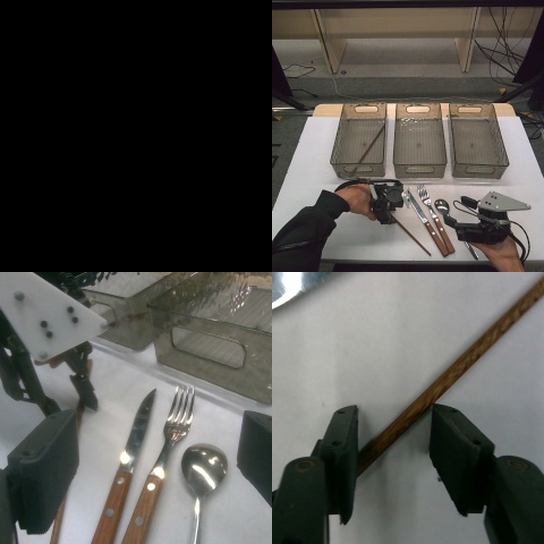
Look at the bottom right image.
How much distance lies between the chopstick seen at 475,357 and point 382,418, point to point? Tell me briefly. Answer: 47 millimetres or so.
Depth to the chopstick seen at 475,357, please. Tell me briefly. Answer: Somewhere near 108 millimetres.
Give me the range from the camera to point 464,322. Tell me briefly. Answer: 106 millimetres or so.
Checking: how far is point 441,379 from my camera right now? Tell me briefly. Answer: The camera is 108 millimetres from point 441,379.
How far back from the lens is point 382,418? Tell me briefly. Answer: Point 382,418 sits about 108 millimetres away.
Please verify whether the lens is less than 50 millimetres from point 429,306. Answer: no
